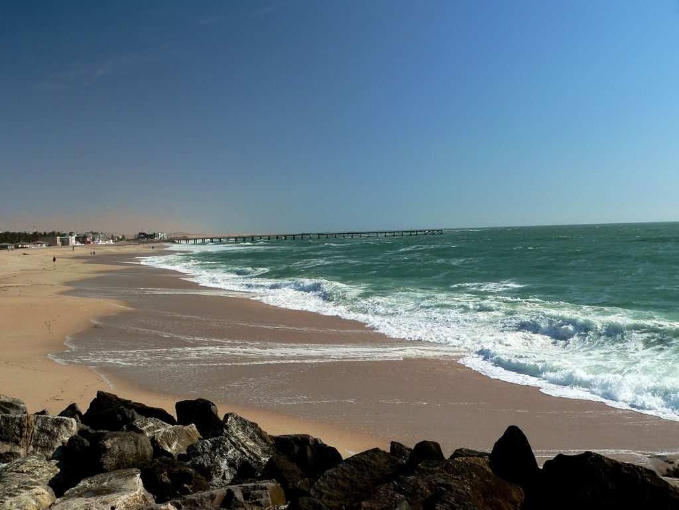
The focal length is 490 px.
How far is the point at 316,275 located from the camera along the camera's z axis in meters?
26.5

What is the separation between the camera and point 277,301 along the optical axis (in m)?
17.9

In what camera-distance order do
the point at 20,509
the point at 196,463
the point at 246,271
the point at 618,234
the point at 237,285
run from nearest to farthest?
1. the point at 20,509
2. the point at 196,463
3. the point at 237,285
4. the point at 246,271
5. the point at 618,234

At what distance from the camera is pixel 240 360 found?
9.37m

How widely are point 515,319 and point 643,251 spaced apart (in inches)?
1184

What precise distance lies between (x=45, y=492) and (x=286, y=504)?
1858 mm

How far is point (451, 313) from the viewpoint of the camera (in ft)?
45.0

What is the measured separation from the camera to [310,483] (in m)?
3.98

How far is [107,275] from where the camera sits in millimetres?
29500

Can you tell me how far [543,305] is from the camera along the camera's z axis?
14.6 m

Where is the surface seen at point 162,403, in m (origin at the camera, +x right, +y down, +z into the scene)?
(-2.55, 2.14, 7.02)

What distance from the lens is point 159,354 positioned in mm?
9805

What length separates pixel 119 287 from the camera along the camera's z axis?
22.5m

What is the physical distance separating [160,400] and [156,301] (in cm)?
1118

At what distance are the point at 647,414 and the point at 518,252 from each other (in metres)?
35.0

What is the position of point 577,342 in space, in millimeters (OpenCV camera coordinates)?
(5143, 1881, 10492)

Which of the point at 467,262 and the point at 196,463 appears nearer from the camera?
the point at 196,463

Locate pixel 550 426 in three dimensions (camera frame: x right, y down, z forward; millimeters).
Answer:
(2672, 2168, 6152)

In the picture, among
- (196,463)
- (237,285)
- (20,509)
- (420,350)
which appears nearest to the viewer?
(20,509)

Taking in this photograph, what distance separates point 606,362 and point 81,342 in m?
10.8

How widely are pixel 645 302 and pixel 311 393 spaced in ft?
40.5

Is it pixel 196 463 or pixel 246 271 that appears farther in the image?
pixel 246 271

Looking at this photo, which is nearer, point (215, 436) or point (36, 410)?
point (215, 436)
